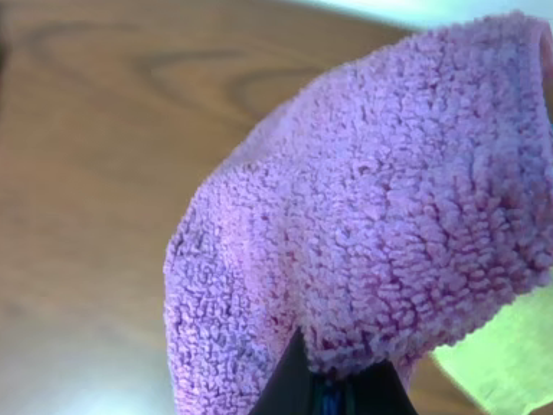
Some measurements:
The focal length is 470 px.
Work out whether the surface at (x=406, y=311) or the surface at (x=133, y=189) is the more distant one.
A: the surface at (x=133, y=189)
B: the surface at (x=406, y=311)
A: the surface at (x=133, y=189)
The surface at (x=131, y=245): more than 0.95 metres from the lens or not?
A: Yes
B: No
B: No
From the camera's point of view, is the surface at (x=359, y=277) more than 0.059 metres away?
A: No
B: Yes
B: Yes
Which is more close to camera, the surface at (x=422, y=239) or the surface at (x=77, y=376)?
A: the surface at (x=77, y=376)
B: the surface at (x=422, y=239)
B: the surface at (x=422, y=239)
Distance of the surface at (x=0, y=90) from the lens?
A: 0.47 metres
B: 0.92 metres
A: 0.47 metres
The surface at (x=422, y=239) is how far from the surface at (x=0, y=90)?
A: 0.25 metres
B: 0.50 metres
B: 0.50 metres
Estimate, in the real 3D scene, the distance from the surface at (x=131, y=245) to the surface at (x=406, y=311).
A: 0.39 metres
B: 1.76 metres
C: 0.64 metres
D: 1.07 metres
A: 0.39 metres
